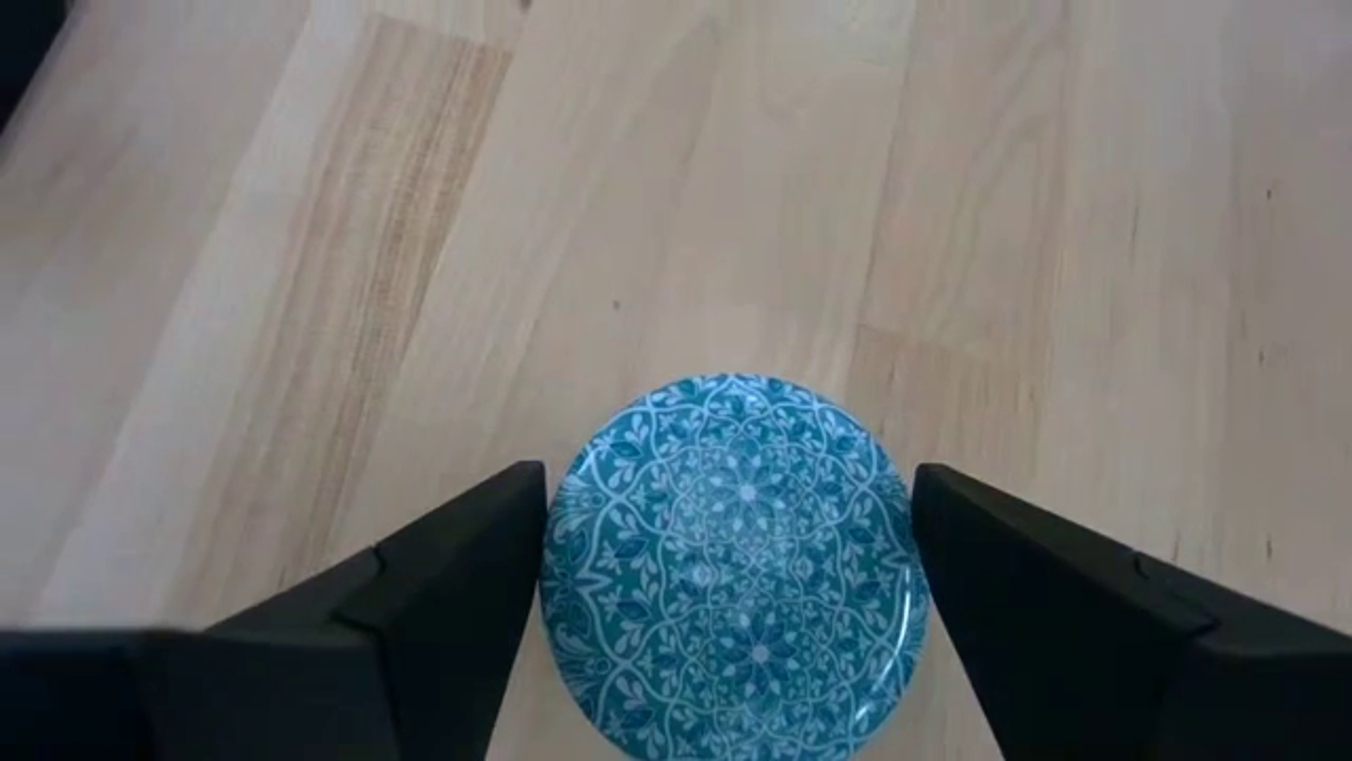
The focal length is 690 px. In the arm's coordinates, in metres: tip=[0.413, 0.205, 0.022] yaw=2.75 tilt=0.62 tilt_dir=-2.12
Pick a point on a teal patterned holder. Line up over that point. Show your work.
Teal patterned holder: at (736, 559)
Spot straight below the gripper: (739, 493)
Offset right in the image: about -0.002 m
Offset up in the image: about -0.010 m
Image right, in the arm's axes = (cos(yaw), sin(yaw)) = (cos(2.75), sin(2.75)) = (-0.924, 0.382)
Image up, in the arm's axes = (-sin(yaw), cos(yaw)) = (-0.382, -0.924)
Move = offset right * image right + offset up * image up = -0.002 * (-0.924, 0.382) + (-0.010) * (-0.382, -0.924) = (0.006, 0.008) m
New position = tip + move = (0.413, 0.205) + (0.006, 0.008) = (0.419, 0.213) m
Distance to move = sqrt(0.006^2 + 0.008^2) = 0.010 m
Lined up before moving (within 0.02 m)? 0.010 < 0.02, so yes
